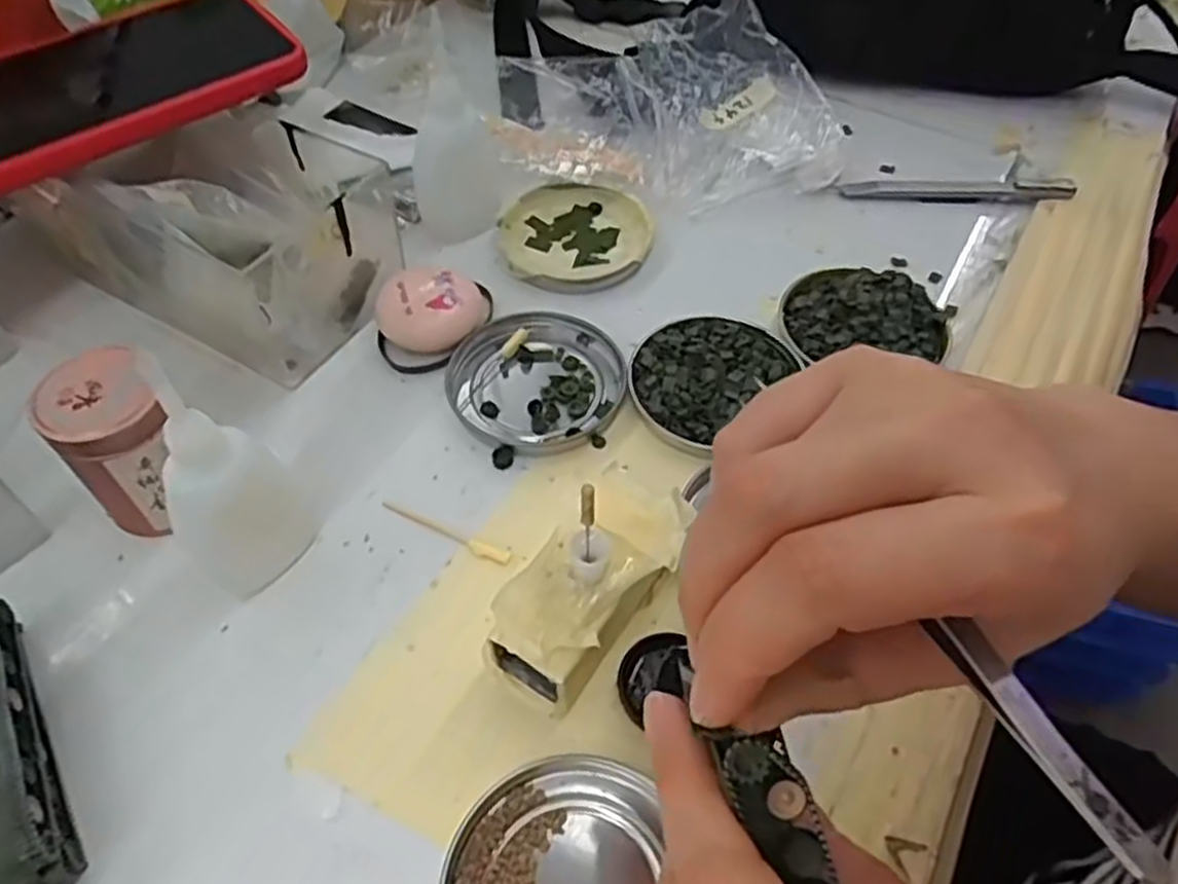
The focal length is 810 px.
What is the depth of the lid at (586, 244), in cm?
42.8
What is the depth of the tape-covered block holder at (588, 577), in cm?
29.0
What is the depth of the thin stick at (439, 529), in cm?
32.5
